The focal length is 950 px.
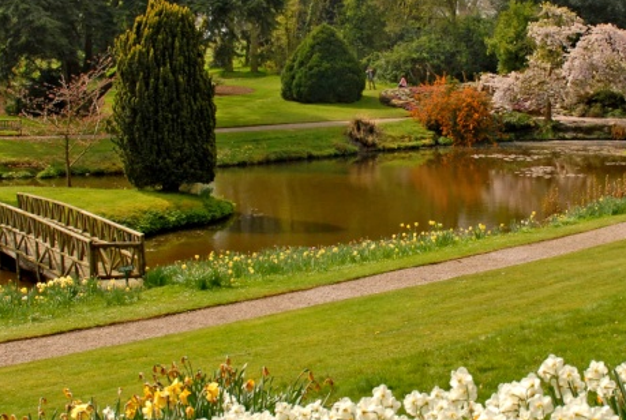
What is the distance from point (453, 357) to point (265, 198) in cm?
1803

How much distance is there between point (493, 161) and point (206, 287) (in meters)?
19.2

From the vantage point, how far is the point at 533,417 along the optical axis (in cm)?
287

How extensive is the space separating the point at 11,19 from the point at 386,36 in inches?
930

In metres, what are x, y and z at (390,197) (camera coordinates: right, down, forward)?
(2.04, -0.34, 24.79)

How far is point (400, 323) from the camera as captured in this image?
9783 mm

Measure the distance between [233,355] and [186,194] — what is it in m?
14.4

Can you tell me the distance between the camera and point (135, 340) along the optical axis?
10808 millimetres

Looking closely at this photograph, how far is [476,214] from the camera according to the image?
21.3 metres

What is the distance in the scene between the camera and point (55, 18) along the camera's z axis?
107ft

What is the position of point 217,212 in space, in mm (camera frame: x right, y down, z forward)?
(-2168, 48, 22641)

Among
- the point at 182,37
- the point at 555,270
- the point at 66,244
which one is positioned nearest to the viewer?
the point at 555,270

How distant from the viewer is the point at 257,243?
776 inches

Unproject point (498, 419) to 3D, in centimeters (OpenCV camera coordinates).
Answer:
(54, 61, 274)

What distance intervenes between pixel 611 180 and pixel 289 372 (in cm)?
1909

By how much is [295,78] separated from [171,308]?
31.1 m

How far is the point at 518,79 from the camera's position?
3890cm

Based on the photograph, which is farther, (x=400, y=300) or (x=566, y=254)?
(x=566, y=254)

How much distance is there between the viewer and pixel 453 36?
46.5 meters

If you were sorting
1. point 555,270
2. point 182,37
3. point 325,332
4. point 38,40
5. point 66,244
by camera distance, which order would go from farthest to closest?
point 38,40 → point 182,37 → point 66,244 → point 555,270 → point 325,332

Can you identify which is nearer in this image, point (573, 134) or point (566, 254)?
point (566, 254)

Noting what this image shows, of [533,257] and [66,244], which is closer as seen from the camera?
[533,257]

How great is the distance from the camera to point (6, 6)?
3166 cm
